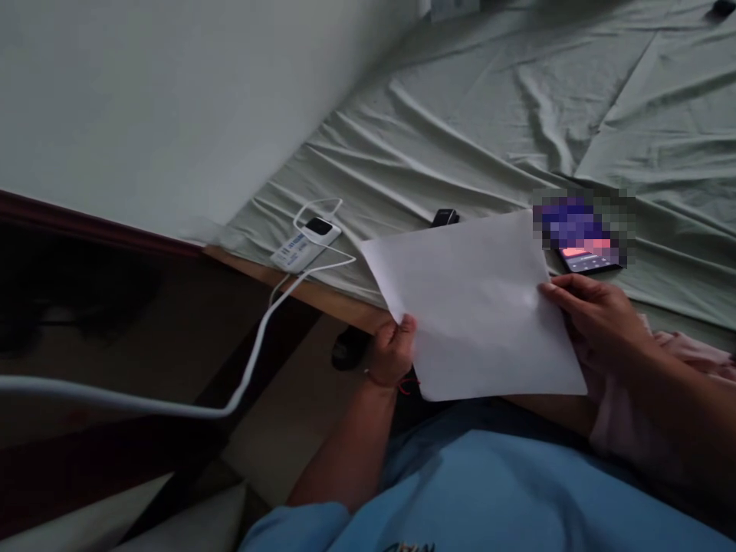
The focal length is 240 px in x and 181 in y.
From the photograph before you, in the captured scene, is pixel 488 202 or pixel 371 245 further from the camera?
pixel 488 202

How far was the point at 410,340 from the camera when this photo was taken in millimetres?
301

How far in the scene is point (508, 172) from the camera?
0.381 m

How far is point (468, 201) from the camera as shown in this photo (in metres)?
0.405

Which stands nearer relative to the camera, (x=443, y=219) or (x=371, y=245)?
(x=371, y=245)

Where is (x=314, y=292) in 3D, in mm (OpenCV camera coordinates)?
(-92, 41, 505)

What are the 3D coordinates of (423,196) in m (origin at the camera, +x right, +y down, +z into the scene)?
(0.103, -0.200, 0.454)

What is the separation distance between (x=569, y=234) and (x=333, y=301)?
0.420m

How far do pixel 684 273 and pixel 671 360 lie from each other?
0.169 m

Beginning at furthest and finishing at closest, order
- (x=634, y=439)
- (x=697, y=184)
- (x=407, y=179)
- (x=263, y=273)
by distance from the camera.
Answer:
(x=263, y=273) > (x=407, y=179) > (x=697, y=184) > (x=634, y=439)

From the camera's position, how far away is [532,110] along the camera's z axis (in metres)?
0.401

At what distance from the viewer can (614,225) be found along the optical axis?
24.6cm

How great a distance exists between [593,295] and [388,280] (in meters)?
0.239

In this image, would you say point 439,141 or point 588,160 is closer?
point 588,160

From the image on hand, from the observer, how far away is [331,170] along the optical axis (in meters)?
0.621

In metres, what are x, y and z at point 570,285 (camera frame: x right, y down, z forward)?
(0.235, 0.015, 0.228)

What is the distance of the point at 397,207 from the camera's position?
0.483 m

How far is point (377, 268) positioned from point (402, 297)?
58mm

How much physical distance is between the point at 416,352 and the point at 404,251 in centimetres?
18.1

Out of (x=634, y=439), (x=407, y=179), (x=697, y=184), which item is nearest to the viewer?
(x=634, y=439)

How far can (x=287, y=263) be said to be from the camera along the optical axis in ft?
1.748

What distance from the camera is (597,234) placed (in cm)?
26.0

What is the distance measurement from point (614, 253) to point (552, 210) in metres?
0.122
